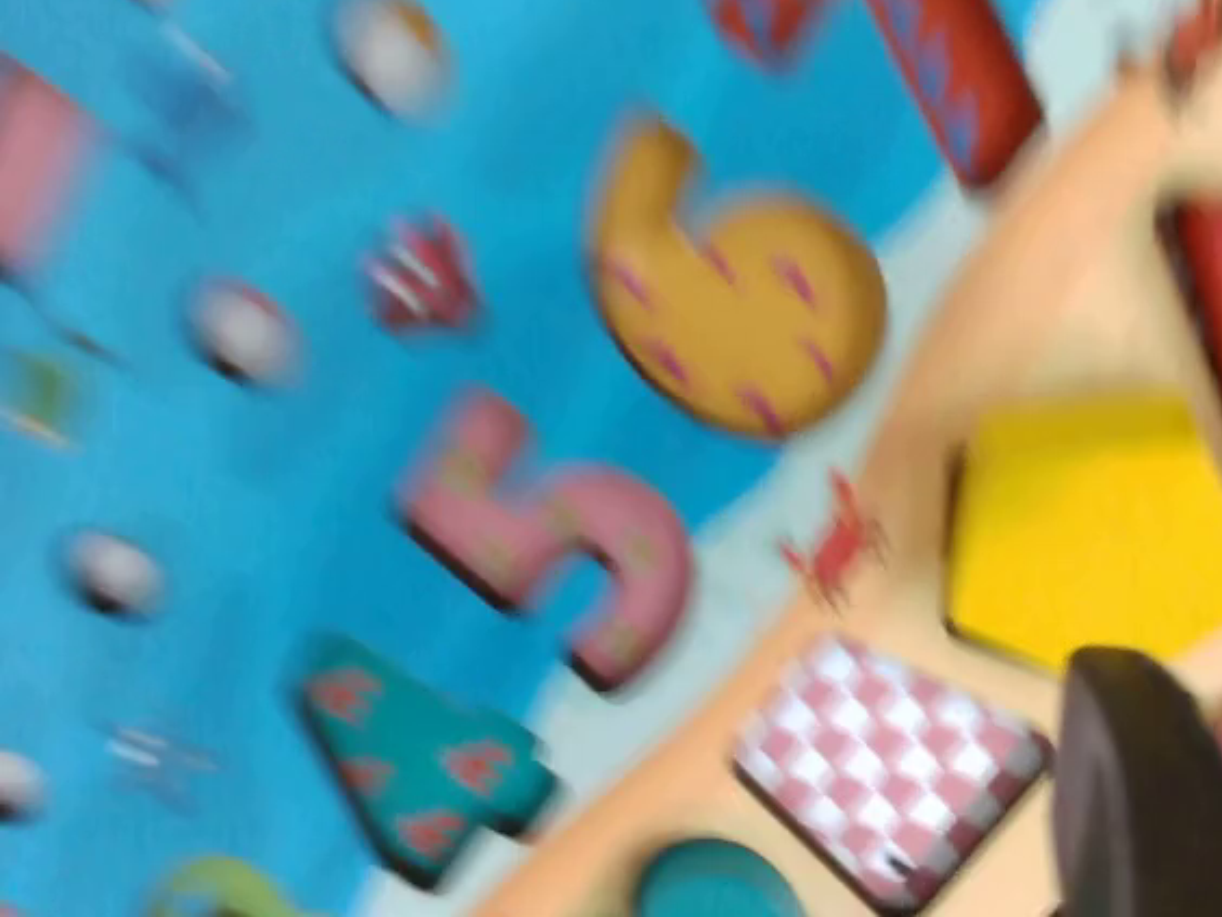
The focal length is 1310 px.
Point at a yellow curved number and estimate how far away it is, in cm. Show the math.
Location: (752, 321)
Endpoints: (594, 222), (866, 370)
Apparent span = sqrt((866 - 594)^2 + (370 - 222)^2) = 310 px
Physical span ≈ 3.7 cm
Depth = focal length * physical span / apparent span = 1310 * 3.7 / 310 = 15.6 cm
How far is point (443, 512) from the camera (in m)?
0.167
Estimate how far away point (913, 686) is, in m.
0.172
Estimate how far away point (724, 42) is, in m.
0.148
